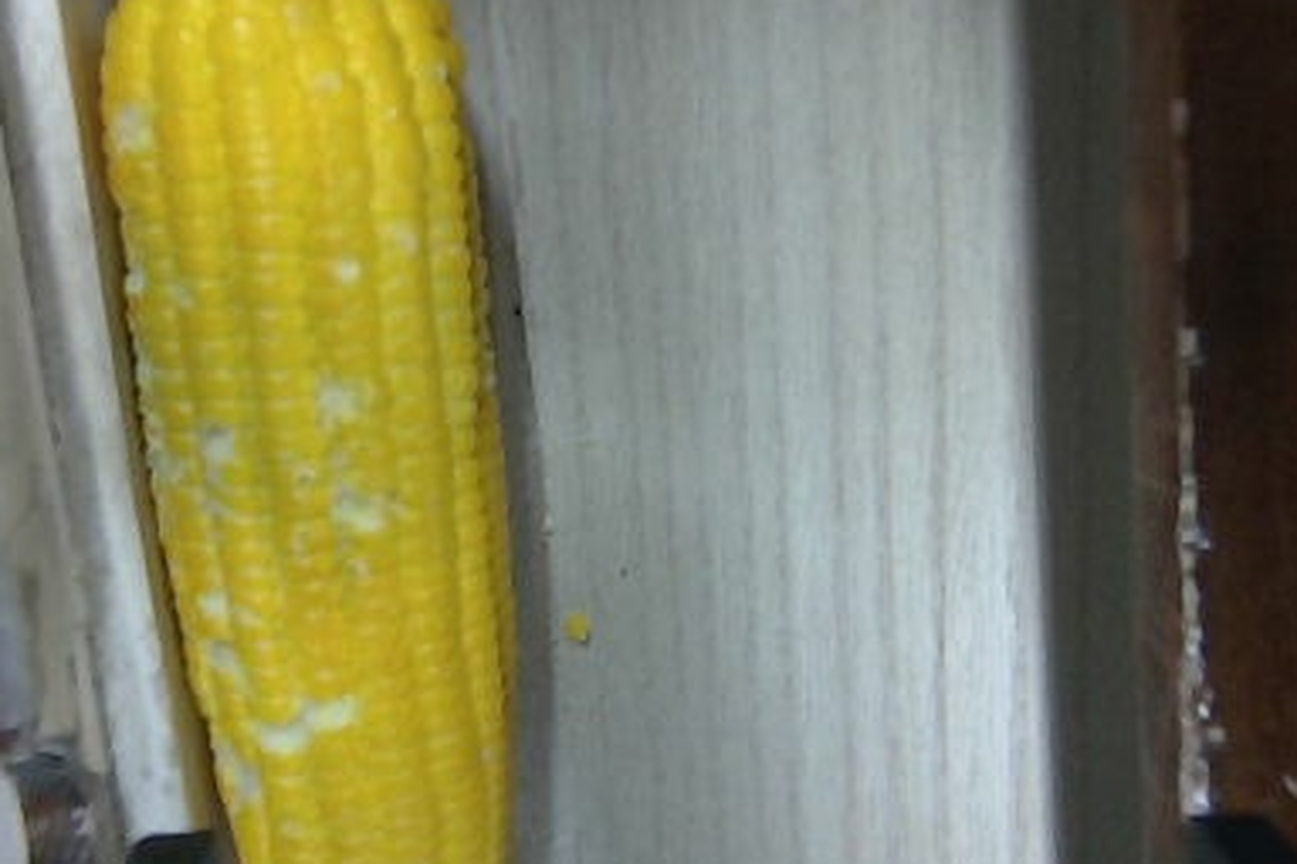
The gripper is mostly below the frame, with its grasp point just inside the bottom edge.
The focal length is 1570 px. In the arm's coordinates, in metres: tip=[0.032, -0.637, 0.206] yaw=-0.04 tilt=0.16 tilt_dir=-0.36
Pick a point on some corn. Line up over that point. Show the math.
Corn: pixel (292, 177)
Going straight down, the gripper lands at: (545, 524)
Offset right in the image: about -0.039 m
Offset up in the image: about 0.066 m
Image right, in the arm's axes = (cos(yaw), sin(yaw)) = (cos(-0.04), sin(-0.04)) = (0.999, -0.040)
Image up, in the arm's axes = (-sin(yaw), cos(yaw)) = (0.040, 0.999)
Move = offset right * image right + offset up * image up = -0.039 * (0.999, -0.040) + 0.066 * (0.040, 0.999) = (-0.036, 0.067) m
New position = tip + move = (0.032, -0.637) + (-0.036, 0.067) = (-0.004, -0.570) m
Length of the move = sqrt((-0.036)^2 + 0.067^2) = 0.076 m
Lined up before the move (within 0.02 m)? 0.076 >= 0.02, so no
